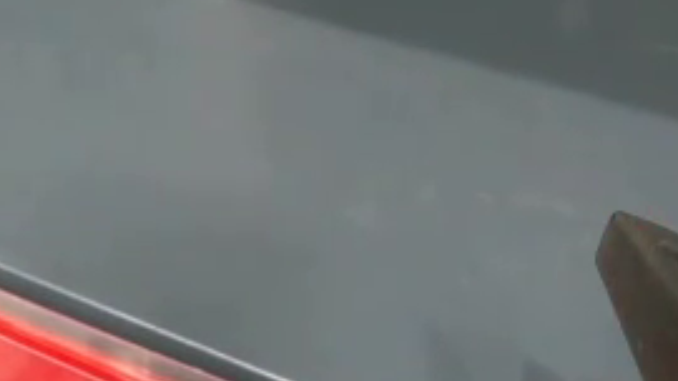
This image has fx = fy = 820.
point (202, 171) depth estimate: 21.7 centimeters
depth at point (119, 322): 18.2 centimeters
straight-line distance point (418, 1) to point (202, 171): 10.2 centimeters
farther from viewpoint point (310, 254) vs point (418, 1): Point (418, 1)
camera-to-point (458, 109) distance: 24.2 centimeters
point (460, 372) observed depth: 18.4 centimeters
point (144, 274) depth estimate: 19.2 centimeters
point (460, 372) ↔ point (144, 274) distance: 7.6 centimeters
